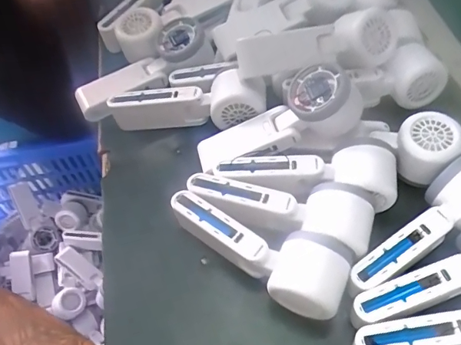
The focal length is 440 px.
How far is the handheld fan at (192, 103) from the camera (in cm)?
47.2
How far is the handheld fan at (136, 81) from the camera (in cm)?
50.0
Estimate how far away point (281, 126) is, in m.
0.404
